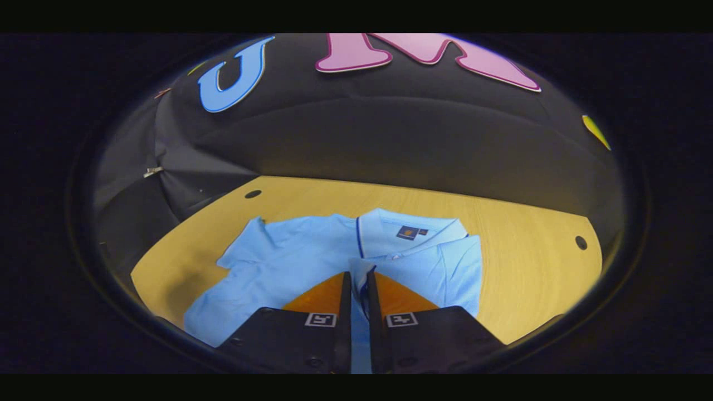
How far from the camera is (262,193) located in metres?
0.438

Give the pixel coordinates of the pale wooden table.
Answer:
(535,268)

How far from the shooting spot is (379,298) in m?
0.096

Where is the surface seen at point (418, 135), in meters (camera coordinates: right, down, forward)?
(0.112, -0.163, 0.262)

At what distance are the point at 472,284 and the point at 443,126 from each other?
0.286 meters

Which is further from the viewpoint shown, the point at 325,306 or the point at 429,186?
the point at 429,186

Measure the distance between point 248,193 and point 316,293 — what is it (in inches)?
19.41

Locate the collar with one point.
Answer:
[413,231]

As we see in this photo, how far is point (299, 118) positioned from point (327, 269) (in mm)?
351

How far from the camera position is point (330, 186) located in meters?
0.438

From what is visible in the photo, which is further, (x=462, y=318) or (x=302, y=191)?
(x=302, y=191)

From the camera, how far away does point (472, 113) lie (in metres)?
0.167

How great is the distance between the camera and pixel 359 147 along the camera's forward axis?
33.7 centimetres

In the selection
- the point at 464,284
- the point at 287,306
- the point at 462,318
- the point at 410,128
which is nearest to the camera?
the point at 462,318

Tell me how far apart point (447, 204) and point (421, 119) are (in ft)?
0.689

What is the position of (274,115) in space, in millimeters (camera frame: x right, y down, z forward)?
(-205, -277, 303)

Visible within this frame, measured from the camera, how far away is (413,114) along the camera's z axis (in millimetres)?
225

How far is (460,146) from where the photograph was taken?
0.789 feet

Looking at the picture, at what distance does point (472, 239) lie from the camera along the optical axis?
0.734 ft
